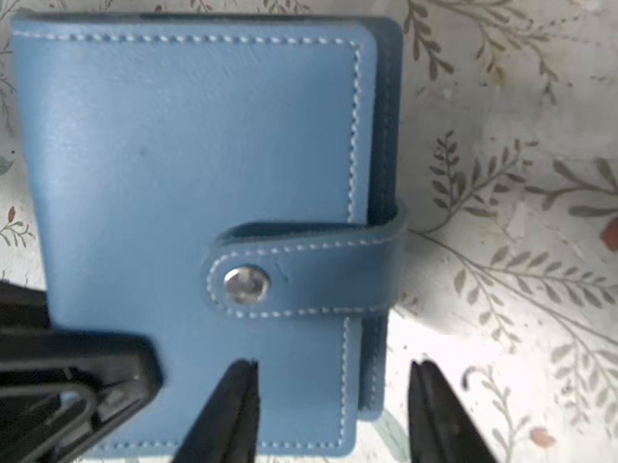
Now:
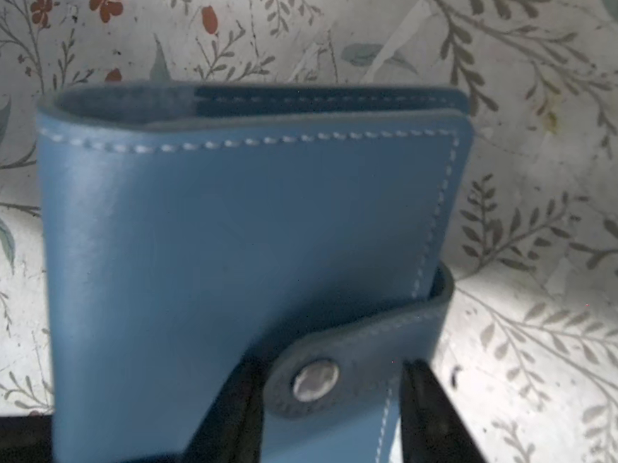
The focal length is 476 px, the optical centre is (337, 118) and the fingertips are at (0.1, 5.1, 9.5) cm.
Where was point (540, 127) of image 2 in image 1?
[490, 82]
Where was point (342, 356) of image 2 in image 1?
[270, 267]
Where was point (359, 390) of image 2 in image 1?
[298, 309]
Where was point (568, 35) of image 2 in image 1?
out of view
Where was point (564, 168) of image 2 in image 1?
[514, 117]
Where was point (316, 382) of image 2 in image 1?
[248, 288]
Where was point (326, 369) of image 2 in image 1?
[255, 276]
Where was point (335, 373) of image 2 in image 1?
[265, 282]
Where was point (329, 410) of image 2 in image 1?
[268, 322]
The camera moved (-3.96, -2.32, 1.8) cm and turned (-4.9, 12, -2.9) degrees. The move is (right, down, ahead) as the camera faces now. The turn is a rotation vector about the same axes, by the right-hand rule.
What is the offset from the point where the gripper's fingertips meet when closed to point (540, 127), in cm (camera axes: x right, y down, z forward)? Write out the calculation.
Match in image 1: (490, 82)
Lens distortion: small
Corrected for the turn = (490, 82) rotated by (4.9, -12, 2.9) degrees = (389, 48)
Parallax in x = 389 - 540 = -151 px
Pixels from centre = 389 - 337 = 52 px
Depth = (focal length · move right - pixels from centre · move ahead) / parallax = (476 · (-3.96) - 52 · 1.8) / (-151) = (-1884.96 - 93.6) / (-151) = -1978.56 / (-151) = 13.1 cm
Right of the camera = (x - centre x) · depth / focal length = (540 - 337) · 13.1 / 476 = 5.6 cm
Down from the camera = (y - centre y) · depth / focal length = (127 - 118) · 13.1 / 476 = 0.2 cm
Offset = (right, down, depth) - fingertips = (5.6, 0.2, 13.1) - (0.1, 5.1, 9.5) = (5.5, -4.9, 3.6) cm
Between the fingers? no
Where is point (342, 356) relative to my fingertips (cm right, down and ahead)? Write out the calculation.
Match in image 1: (270, 267)
Lens distortion: small
Corrected for the turn = (270, 267) rotated by (4.9, -12, 2.9) degrees = (160, 224)
Parallax in x = 160 - 342 = -182 px
Pixels from centre = 160 - 337 = -177 px
Depth = (focal length · move right - pixels from centre · move ahead) / parallax = (476 · (-3.96) - (-177) · 1.8) / (-182) = (-1884.96 - (-318.6)) / (-182) = -1566.36 / (-182) = 8.6 cm
Right of the camera ≈ 0.1 cm
Down from the camera ≈ 4.0 cm
Offset = (right, down, depth) - fingertips = (0.1, 4.0, 8.6) - (0.1, 5.1, 9.5) = (0.0, -1.1, -0.9) cm
Between the fingers? maybe
